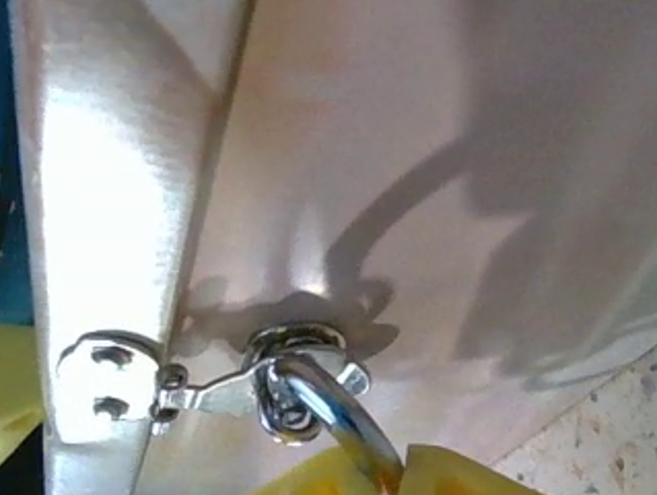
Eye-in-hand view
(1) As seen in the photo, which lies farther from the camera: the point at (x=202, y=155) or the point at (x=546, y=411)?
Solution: point at (x=546, y=411)
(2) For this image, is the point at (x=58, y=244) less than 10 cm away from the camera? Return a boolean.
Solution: true
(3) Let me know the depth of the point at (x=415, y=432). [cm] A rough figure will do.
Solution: 14
